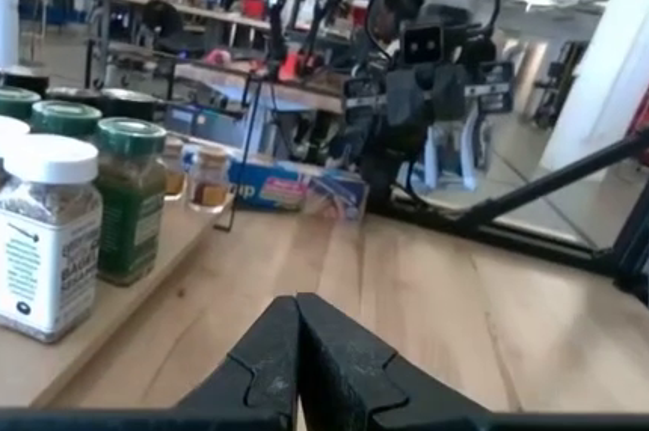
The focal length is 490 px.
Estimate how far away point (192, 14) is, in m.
3.707
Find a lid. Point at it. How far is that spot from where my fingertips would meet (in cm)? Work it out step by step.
Where the fingertips would meet: at (297, 314), depth ≈ 11.0 cm
Lid: at (49, 158), depth ≈ 20.5 cm
Forward = object depth - fingertip depth = 20.5 - 11.0 = 9.5 cm
Right of the fingertips ≈ -9.6 cm
Down from the fingertips ≈ -4.9 cm
Straight-line distance = √(forward² + right² + down²) = √(9.5² + (-9.6)² + (-4.9)²) = 14.4 cm
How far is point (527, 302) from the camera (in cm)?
51.5
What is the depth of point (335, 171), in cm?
68.5
